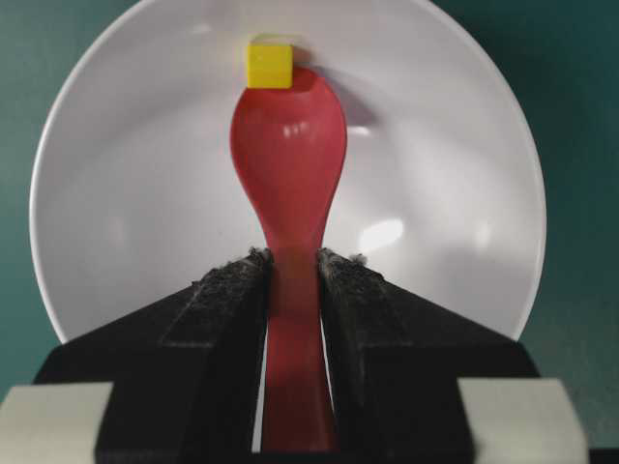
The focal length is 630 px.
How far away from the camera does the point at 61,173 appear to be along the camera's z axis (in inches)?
8.25

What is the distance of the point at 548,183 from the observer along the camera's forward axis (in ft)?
0.83

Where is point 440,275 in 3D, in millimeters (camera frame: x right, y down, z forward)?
(49, 12, 227)

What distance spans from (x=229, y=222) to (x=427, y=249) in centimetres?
7.8

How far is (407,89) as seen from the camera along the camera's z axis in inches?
8.65

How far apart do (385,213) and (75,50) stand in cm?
14.8

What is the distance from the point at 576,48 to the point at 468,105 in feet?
0.24

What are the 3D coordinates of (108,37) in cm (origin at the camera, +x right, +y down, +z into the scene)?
(-6.2, -6.5, 19.8)

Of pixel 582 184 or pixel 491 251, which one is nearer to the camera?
pixel 491 251

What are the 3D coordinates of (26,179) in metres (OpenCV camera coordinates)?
(-0.121, -0.027, 0.273)

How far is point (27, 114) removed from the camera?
271mm

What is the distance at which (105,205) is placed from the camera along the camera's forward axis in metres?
0.23

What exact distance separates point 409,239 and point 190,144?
9.1 cm

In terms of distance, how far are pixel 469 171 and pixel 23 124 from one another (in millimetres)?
188

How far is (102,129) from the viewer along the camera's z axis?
216mm

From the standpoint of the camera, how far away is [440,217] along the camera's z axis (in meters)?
0.23

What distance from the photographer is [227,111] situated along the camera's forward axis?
9.33 inches

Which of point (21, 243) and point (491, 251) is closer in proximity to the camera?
point (491, 251)

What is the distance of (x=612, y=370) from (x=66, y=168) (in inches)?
8.83

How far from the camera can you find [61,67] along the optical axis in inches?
10.53
